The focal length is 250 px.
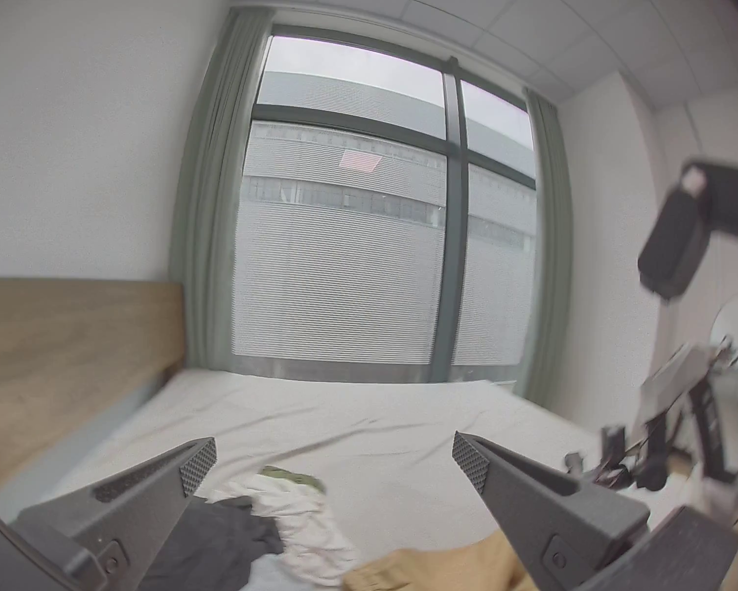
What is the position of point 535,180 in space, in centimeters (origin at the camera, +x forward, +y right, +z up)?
(202.5, 152.1, 103.5)

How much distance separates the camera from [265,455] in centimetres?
61.7

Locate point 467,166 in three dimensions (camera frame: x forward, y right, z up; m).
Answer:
(1.691, 0.721, 0.918)

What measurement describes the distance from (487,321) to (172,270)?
6.798 feet

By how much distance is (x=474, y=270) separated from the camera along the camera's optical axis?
1.779 metres

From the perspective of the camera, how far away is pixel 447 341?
1671mm

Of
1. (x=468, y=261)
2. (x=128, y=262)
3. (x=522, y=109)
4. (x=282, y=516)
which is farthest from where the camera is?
(x=522, y=109)

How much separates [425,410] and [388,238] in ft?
3.461

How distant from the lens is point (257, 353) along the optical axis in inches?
54.38

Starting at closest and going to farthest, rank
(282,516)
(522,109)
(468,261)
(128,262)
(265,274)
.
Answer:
(282,516) → (128,262) → (265,274) → (468,261) → (522,109)

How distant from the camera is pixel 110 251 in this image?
58.9cm

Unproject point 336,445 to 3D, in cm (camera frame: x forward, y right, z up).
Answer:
(75.7, -9.6, -49.7)

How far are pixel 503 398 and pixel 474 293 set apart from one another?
0.739 m

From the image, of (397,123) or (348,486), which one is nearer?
(348,486)

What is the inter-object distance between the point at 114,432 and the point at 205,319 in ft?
2.485

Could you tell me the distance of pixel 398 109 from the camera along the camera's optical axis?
1630 millimetres

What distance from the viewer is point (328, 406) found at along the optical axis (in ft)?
3.451

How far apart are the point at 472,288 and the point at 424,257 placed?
417 millimetres

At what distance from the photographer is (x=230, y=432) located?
2.264ft

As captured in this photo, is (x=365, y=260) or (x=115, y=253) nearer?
(x=115, y=253)

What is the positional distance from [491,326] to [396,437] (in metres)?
1.304

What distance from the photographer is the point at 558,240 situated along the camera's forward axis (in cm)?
183.1

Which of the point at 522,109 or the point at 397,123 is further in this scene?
the point at 522,109
